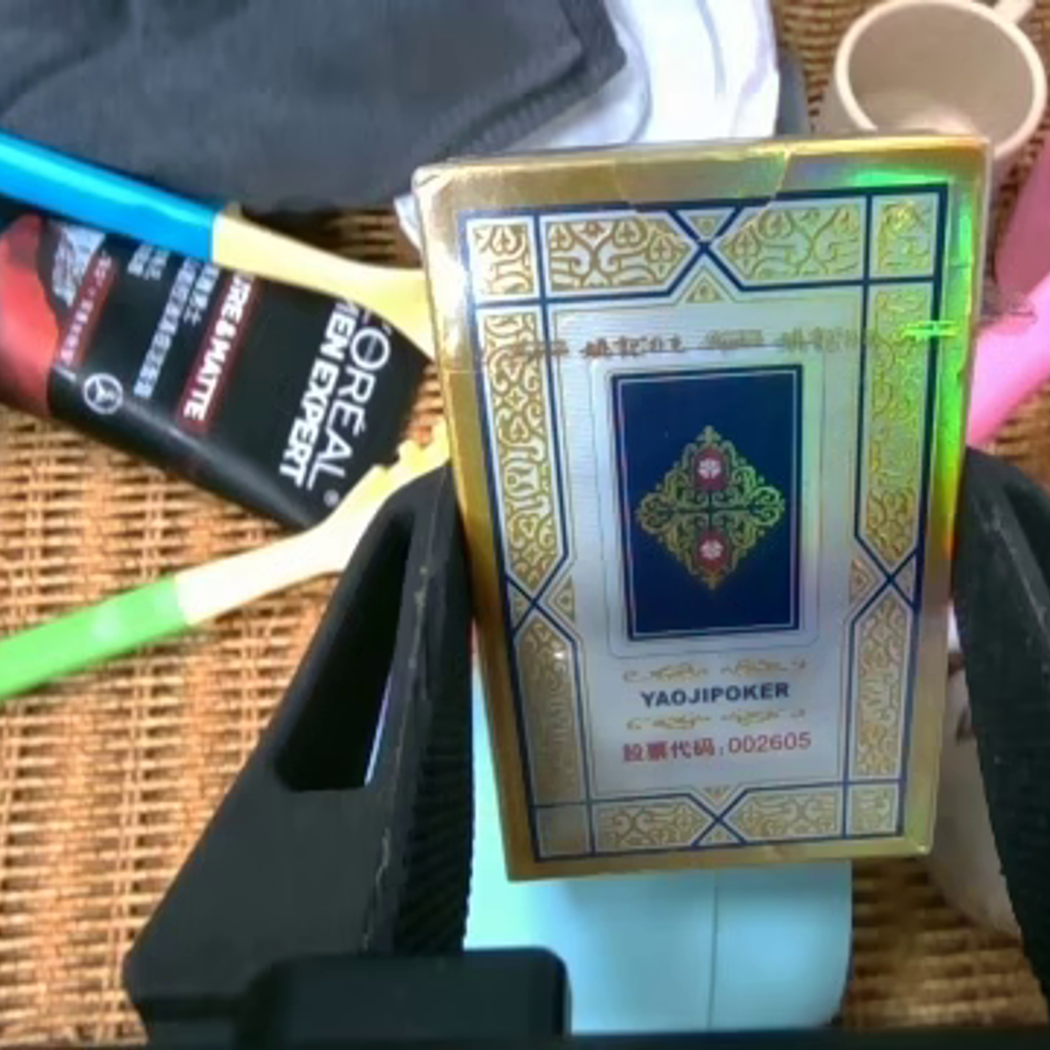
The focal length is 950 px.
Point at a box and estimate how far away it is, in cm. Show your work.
Pixel: (707, 301)
Edges: (464, 520), (956, 490)
Size in the image = √((956 − 464)² + (520 − 490)²) = 493 px
Physical size ≈ 5.6 cm
Distance from the camera = focal length × physical size / size in the image = 950 × 5.6 / 493 = 10.8 cm
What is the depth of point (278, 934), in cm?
6.5
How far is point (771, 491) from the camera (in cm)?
10.7
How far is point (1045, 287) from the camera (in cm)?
20.4
